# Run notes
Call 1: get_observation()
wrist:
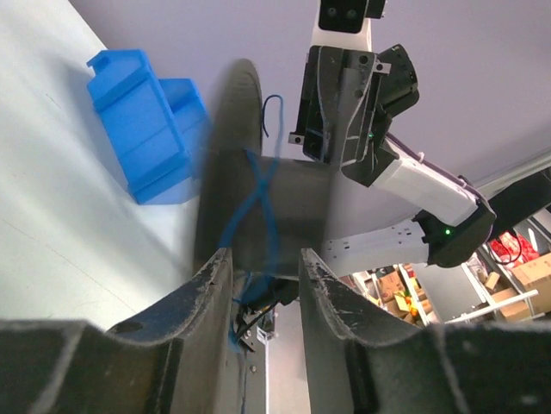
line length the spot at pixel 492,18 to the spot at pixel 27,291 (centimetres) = 88.8
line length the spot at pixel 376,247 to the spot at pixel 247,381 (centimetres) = 29.3
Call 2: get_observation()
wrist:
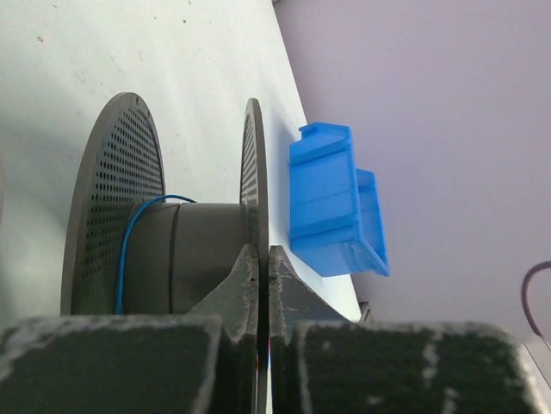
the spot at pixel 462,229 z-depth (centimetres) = 75.9
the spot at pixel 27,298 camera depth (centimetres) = 21.1
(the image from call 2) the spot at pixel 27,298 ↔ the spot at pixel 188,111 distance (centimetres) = 25.5
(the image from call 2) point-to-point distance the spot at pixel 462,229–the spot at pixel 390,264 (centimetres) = 16.5
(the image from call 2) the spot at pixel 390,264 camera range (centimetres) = 82.4
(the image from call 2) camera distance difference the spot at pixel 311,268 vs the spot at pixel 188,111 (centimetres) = 20.0
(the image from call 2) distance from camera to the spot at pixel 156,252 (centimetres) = 17.5
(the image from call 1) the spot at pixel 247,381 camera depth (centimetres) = 57.0
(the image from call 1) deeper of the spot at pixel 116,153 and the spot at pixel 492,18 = spot at pixel 492,18
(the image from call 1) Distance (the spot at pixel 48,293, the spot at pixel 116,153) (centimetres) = 25.5
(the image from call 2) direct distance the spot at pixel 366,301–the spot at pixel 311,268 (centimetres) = 31.8
